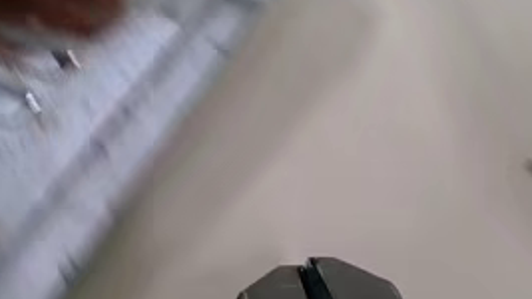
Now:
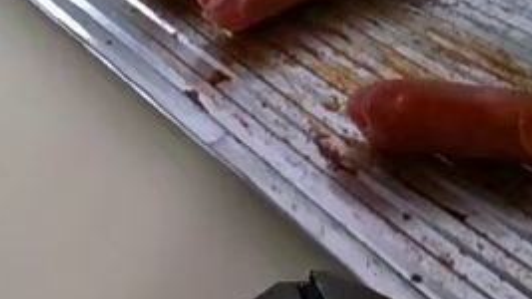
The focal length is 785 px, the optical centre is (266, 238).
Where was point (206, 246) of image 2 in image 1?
out of view
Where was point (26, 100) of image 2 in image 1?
out of view
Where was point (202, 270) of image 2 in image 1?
out of view
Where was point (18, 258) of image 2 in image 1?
out of view
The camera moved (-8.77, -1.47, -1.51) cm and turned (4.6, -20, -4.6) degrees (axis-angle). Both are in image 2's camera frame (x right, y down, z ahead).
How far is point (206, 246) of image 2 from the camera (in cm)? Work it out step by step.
Match in image 1: out of view, so can't triangulate
Estimated depth ≈ 15.6 cm
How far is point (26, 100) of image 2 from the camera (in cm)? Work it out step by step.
Match in image 1: out of view, so can't triangulate
Estimated depth ≈ 19.0 cm
